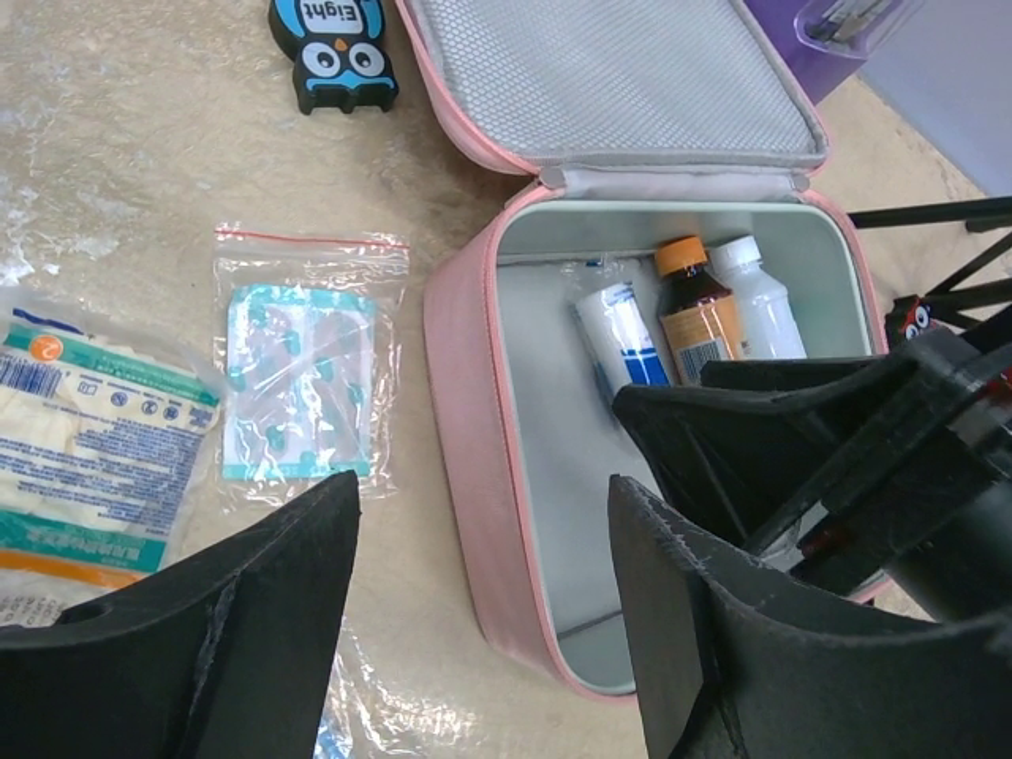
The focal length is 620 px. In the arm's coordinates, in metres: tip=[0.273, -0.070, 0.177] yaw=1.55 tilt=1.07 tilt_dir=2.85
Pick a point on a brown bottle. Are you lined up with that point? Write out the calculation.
Brown bottle: at (698, 312)
Spot straight below the gripper: (340, 487)
Gap right in the image ≈ 0.187 m
Gap up in the image ≈ 0.099 m
Image right, in the arm's axes = (cos(yaw), sin(yaw)) = (cos(1.55), sin(1.55)) = (0.021, 1.000)
Image up, in the arm's axes = (-sin(yaw), cos(yaw)) = (-1.000, 0.021)
Move = gap right × image right + gap up × image up = 0.187 × (0.021, 1.000) + 0.099 × (-1.000, 0.021) = (-0.095, 0.189) m
New position = tip + move = (0.273, -0.070) + (-0.095, 0.189) = (0.178, 0.119) m
Distance to move = √((-0.095)² + 0.189²) = 0.212 m
Lined up (within 0.02 m)? 0.212 ≥ 0.02, so no
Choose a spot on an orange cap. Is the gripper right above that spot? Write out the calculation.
Orange cap: at (683, 253)
Spot straight below the gripper: (340, 487)
Gap right in the image ≈ 0.181 m
Gap up in the image ≈ 0.135 m
Image right, in the arm's axes = (cos(yaw), sin(yaw)) = (cos(1.55), sin(1.55)) = (0.021, 1.000)
Image up, in the arm's axes = (-sin(yaw), cos(yaw)) = (-1.000, 0.021)
Move = gap right × image right + gap up × image up = 0.181 × (0.021, 1.000) + 0.135 × (-1.000, 0.021) = (-0.131, 0.184) m
New position = tip + move = (0.273, -0.070) + (-0.131, 0.184) = (0.142, 0.114) m
Distance to move = √((-0.131)² + 0.184²) = 0.226 m
Lined up (within 0.02 m)? 0.226 ≥ 0.02, so no
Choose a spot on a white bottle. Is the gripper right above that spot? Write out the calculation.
White bottle: at (736, 261)
Spot straight below the gripper: (340, 487)
Gap right in the image ≈ 0.224 m
Gap up in the image ≈ 0.138 m
Image right, in the arm's axes = (cos(yaw), sin(yaw)) = (cos(1.55), sin(1.55)) = (0.021, 1.000)
Image up, in the arm's axes = (-sin(yaw), cos(yaw)) = (-1.000, 0.021)
Move = gap right × image right + gap up × image up = 0.224 × (0.021, 1.000) + 0.138 × (-1.000, 0.021) = (-0.133, 0.227) m
New position = tip + move = (0.273, -0.070) + (-0.133, 0.227) = (0.140, 0.157) m
Distance to move = √((-0.133)² + 0.227²) = 0.263 m
Lined up (within 0.02 m)? 0.263 ≥ 0.02, so no
